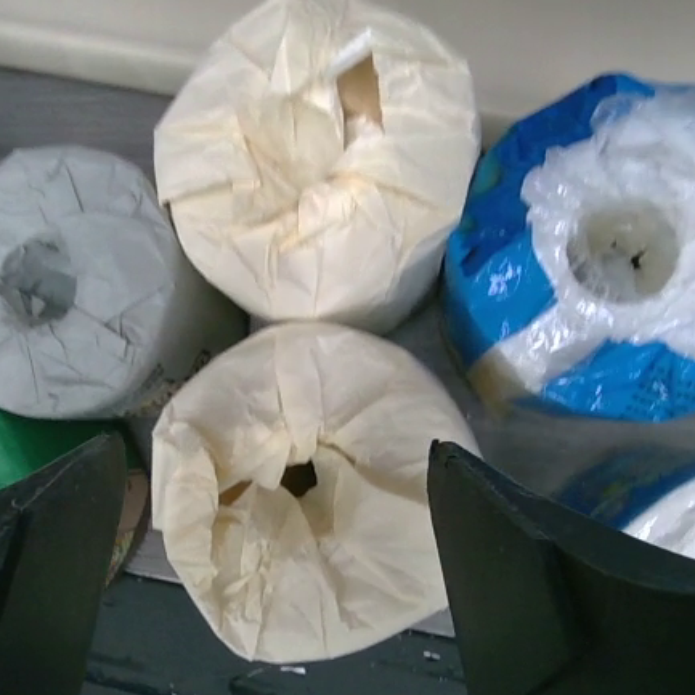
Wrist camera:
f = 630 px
**What's the horizontal offset of the blue-and-white rolls @ (620, 257) from the tool tip in this view? (in centimetres)**
Right by 11 centimetres

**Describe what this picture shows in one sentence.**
Several wrapped rolls, some in cream or greyish paper and some in blue and white plastic, stand on a grey surface between and beyond two black gripper fingers.

**How far ahead of your fingertips is the blue-and-white rolls @ (620, 257), counting only the way the gripper faces? (in centimetres)**
8 centimetres

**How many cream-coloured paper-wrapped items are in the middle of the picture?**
There are two cream-coloured paper-wrapped items in the middle.

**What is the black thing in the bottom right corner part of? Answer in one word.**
Gripper

